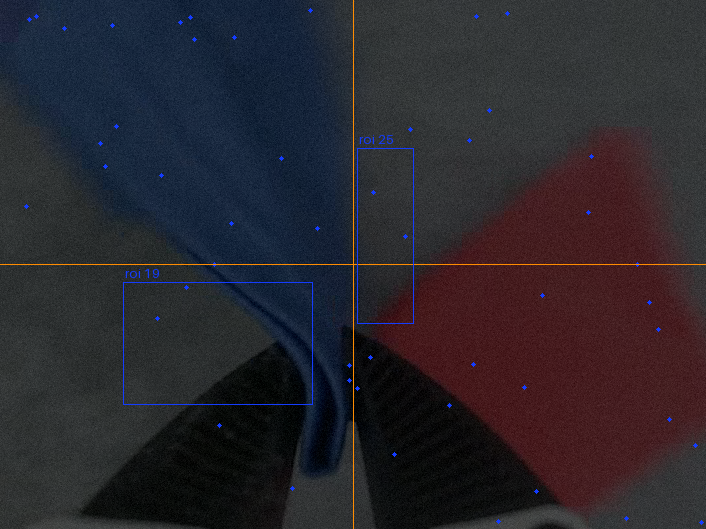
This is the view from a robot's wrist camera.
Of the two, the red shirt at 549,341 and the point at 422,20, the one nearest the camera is the point at 422,20.
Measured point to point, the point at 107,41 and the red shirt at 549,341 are 19 cm apart.
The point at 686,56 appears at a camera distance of 25 cm.
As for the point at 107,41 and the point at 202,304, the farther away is the point at 202,304.
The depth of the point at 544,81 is 23 cm.
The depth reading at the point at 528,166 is 24 cm.
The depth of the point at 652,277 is 26 cm.
